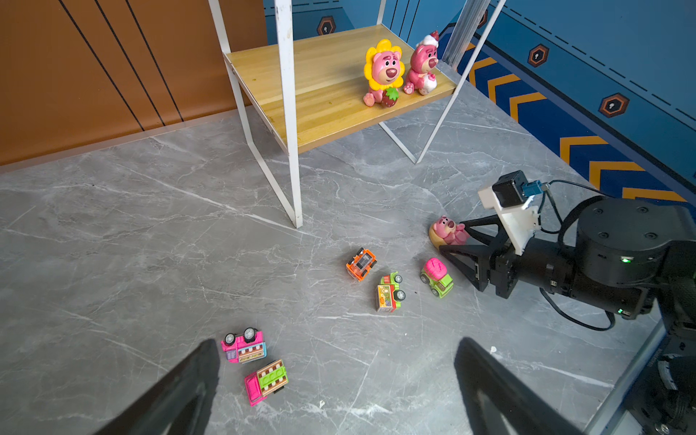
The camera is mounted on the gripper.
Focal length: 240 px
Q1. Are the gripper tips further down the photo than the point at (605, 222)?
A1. Yes.

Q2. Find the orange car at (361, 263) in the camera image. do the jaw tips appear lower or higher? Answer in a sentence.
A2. In the camera image, the jaw tips appear lower than the orange car at (361, 263).

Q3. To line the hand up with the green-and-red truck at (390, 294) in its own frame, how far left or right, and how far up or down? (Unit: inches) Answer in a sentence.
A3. To center the green-and-red truck at (390, 294) on the tool axis, the gripper moves 2.9 inches to the right and 6.3 inches down.

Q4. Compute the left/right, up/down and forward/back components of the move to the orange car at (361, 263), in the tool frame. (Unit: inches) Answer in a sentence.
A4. The fingertips will meet the orange car at (361, 263) after a gripper-frame move of 1.4 inches to the right, 5.3 inches down and 8.9 inches forward.

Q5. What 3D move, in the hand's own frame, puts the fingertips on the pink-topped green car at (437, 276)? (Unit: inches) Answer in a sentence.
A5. In gripper coordinates, the offset from the fingertips to the pink-topped green car at (437, 276) is 5.9 inches to the right, 6.0 inches down and 8.6 inches forward.

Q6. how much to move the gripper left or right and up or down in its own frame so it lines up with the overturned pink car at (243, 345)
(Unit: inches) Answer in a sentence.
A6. Aligning the claw with the overturned pink car at (243, 345) in the tool frame takes 4.4 inches to the left and 6.9 inches down.

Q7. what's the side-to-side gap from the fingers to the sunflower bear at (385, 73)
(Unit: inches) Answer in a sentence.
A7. In the left-right direction, the sunflower bear at (385, 73) is displaced from the claw by 2.3 inches to the right.

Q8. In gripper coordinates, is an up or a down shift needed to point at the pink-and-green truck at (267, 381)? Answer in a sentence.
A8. To aim directly at the pink-and-green truck at (267, 381), the end effector must shift, in its own frame, down.

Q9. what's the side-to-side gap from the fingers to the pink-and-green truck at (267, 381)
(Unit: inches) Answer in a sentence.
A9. In the left-right direction, the pink-and-green truck at (267, 381) is displaced from the claw by 3.0 inches to the left.

